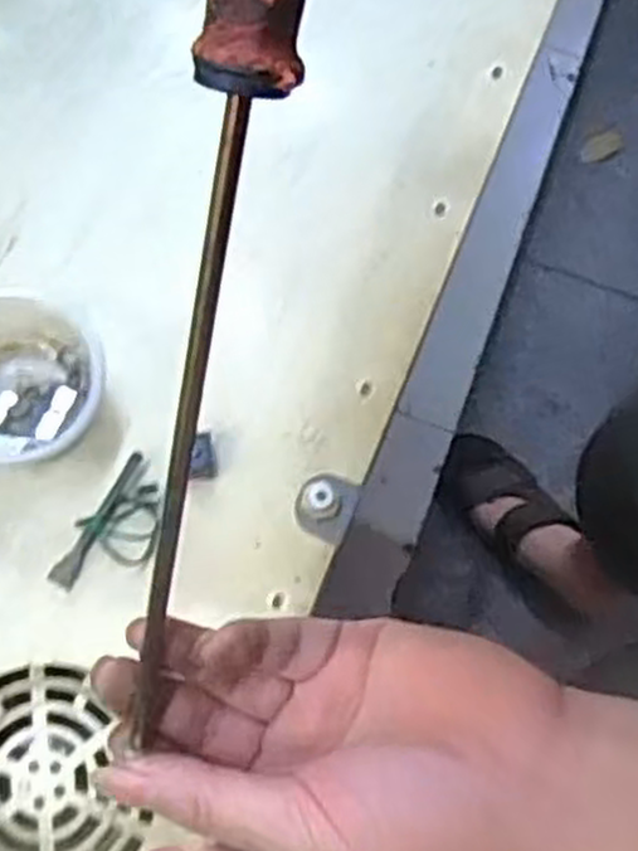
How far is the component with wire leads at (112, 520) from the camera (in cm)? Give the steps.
Edge pixels: (147, 463), (50, 582)
Real span ~ 6.9 cm
Span in the image = sqrt((147 - 50)**2 + (582 - 463)**2) = 154 px
Focal length ~ 990 px
Distance from the camera = focal length * real span / span in the image = 990 * 6.9 / 154 = 44.4 cm
